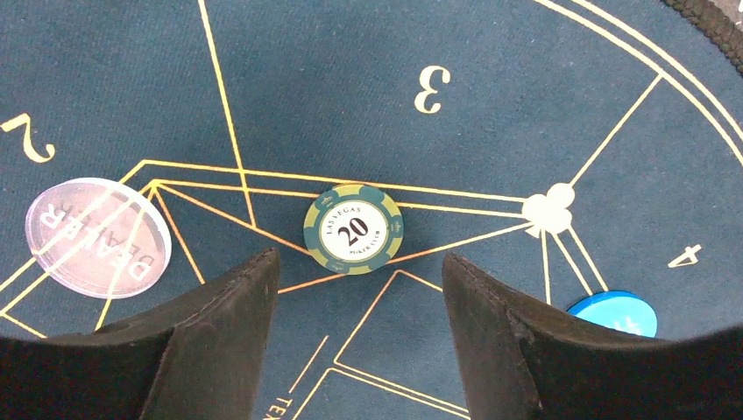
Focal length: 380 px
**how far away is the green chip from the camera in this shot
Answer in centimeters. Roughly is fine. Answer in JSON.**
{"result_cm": 15}

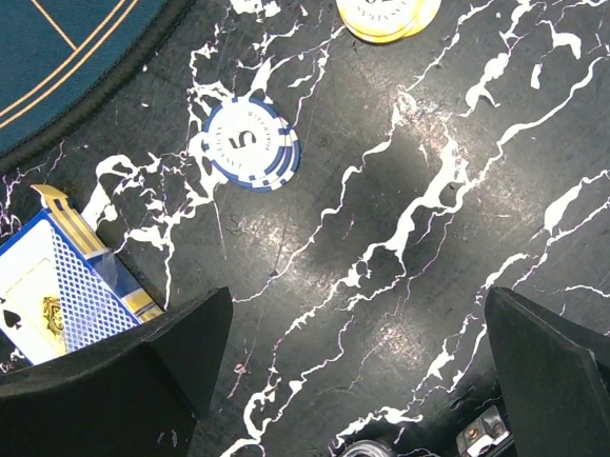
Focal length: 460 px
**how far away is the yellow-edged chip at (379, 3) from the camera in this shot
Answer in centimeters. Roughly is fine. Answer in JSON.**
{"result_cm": 20}

